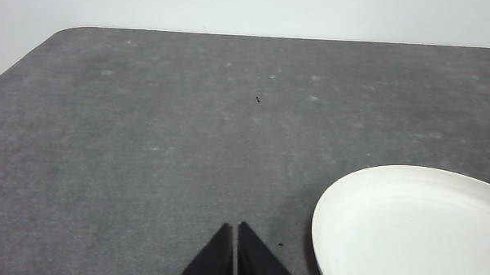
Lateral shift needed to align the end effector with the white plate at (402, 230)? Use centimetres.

13.3 cm right, roughly.

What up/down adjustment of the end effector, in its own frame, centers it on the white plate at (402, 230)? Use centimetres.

Shift 9.8 cm down.

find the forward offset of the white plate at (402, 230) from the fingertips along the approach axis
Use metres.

The white plate at (402, 230) is 0.151 m ahead.

